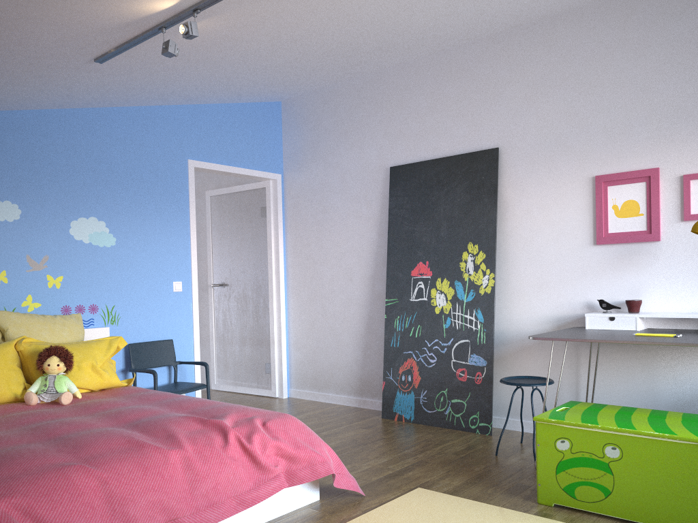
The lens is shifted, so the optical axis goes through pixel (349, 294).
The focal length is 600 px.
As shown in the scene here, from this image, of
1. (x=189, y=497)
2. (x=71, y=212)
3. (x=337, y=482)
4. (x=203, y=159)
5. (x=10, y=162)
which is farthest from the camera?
(x=203, y=159)

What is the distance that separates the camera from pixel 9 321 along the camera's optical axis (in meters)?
3.65

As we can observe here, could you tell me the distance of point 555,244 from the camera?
4.06 metres

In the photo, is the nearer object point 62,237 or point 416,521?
point 416,521

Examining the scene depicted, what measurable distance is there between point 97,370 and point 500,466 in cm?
243

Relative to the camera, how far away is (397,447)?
154 inches

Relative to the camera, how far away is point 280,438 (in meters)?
2.78

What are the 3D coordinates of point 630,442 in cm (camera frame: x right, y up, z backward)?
(121, -63, -259)

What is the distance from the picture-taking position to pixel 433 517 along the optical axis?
2.74 m

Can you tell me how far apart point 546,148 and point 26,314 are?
3535mm

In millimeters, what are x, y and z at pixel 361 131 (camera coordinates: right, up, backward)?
(107, 1382, -5116)

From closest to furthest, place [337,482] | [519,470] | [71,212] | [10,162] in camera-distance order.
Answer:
1. [337,482]
2. [519,470]
3. [10,162]
4. [71,212]

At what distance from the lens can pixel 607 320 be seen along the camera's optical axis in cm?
366

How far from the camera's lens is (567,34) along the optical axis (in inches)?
156

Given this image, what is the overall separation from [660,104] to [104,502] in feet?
11.9

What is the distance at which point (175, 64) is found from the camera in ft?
11.4

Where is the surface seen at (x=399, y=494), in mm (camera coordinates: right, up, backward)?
(257, -1013, -3053)

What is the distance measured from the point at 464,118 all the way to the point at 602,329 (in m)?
1.85

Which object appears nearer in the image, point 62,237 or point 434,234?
point 62,237

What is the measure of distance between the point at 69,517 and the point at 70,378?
1.60 m

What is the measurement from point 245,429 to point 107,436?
0.59 m

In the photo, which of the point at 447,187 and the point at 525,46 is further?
the point at 447,187

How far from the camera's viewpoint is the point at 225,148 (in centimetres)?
524
